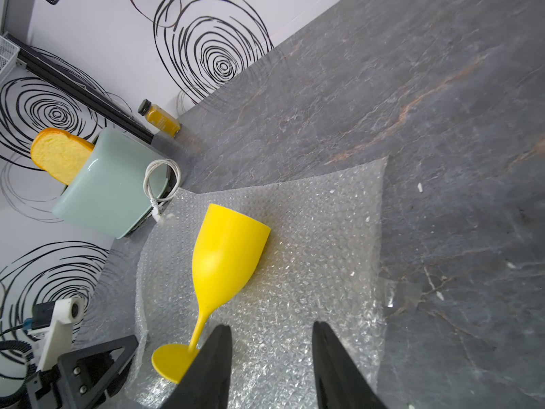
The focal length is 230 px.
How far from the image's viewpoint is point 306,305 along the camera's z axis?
0.241 metres

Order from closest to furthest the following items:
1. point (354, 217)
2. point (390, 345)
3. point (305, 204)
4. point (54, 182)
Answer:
point (390, 345), point (354, 217), point (305, 204), point (54, 182)

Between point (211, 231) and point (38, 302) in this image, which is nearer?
point (211, 231)

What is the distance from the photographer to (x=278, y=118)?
400 millimetres

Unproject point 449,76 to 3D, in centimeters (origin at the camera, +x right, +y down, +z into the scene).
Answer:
(18.6, -12.6, 24.1)

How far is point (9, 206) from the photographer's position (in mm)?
568

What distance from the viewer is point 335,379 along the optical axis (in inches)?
2.58

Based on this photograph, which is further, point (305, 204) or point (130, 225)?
point (130, 225)

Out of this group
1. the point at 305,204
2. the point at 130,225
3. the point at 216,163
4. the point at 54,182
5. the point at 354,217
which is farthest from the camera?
the point at 54,182

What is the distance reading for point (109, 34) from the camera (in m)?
0.579

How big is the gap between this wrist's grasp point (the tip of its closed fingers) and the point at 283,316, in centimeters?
17.0

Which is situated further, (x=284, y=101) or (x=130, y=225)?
(x=130, y=225)

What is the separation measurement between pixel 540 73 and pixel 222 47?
1.892 ft

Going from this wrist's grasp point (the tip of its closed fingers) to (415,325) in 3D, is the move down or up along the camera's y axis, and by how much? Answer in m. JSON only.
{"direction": "down", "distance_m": 0.039}

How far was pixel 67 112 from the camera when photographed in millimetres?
689

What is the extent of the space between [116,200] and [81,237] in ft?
0.922

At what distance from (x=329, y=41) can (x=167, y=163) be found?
0.381 metres

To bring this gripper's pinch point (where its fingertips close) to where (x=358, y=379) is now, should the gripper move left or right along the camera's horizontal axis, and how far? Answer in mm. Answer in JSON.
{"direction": "right", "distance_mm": 24}

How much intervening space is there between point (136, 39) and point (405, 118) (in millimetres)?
663

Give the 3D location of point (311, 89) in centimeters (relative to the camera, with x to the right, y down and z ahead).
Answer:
(6.3, -17.5, 37.3)

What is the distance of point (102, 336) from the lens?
48.8cm

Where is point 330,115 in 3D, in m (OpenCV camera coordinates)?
(0.082, -0.118, 0.326)

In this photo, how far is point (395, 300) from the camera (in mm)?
196

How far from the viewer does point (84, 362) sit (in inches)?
11.09

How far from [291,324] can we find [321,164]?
0.601 feet

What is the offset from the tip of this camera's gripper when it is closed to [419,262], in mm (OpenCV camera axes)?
(125, -5, 100)

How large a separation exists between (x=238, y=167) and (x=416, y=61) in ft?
0.952
